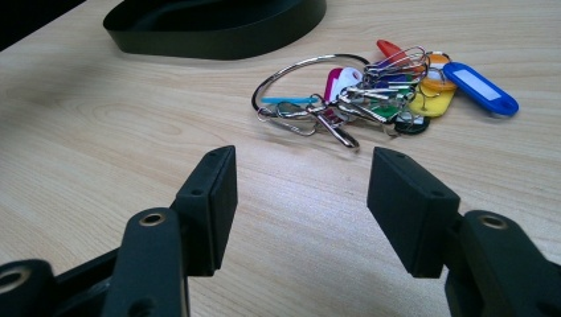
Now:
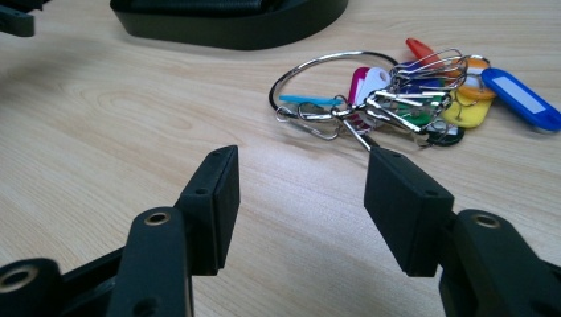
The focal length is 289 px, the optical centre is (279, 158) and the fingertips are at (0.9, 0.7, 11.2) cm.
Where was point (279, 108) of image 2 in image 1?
[260, 108]
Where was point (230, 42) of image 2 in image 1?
[217, 53]
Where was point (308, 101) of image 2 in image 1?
[286, 100]
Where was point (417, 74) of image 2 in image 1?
[386, 71]
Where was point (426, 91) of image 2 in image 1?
[392, 85]
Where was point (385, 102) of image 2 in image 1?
[357, 98]
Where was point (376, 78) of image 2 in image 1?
[349, 77]
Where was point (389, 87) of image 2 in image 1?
[360, 84]
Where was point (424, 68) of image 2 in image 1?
[391, 65]
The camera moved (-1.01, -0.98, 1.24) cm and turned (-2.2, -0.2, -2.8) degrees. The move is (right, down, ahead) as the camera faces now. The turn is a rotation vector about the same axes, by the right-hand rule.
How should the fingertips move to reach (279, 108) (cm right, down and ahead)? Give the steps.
Match in image 1: (260, 108)
Lens distortion: small
With the camera's turn undone = (260, 108) rotated by (2.2, 0.2, 2.8) degrees = (264, 96)
Shift in x = 264 - 279 = -15 px
Pixels from centre = 264 - 279 = -15 px
Depth = (focal length * move right - pixels from centre * move ahead) / shift = (289 * (-1.01) - (-15) * 1.24) / (-15) = (-291.89 - (-18.6)) / (-15) = -273.29 / (-15) = 18.2 cm
Right of the camera = (x - centre x) * depth / focal length = (279 - 279) * 18.2 / 289 = 0.0 cm
Down from the camera = (y - centre y) * depth / focal length = (108 - 158) * 18.2 / 289 = -3.1 cm
Offset = (right, down, depth) - fingertips = (0.0, -3.1, 18.2) - (0.9, 0.7, 11.2) = (-0.9, -3.8, 7.0) cm
Is that point where the fingertips would close? no
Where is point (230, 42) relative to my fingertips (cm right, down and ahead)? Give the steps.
Match in image 1: (217, 53)
Lens distortion: small
With the camera's turn undone = (217, 53) rotated by (2.2, 0.2, 2.8) degrees = (223, 37)
Shift in x = 223 - 230 = -7 px, too small to triangulate
Estimated depth ≈ 25.8 cm
Right of the camera = (x - centre x) * depth / focal length = (230 - 279) * 25.8 / 289 = -4.4 cm
Down from the camera = (y - centre y) * depth / focal length = (42 - 158) * 25.8 / 289 = -10.4 cm
Offset = (right, down, depth) - fingertips = (-4.4, -10.4, 25.8) - (0.9, 0.7, 11.2) = (-5.3, -11.1, 14.6) cm
Is that point where the fingertips would close? no
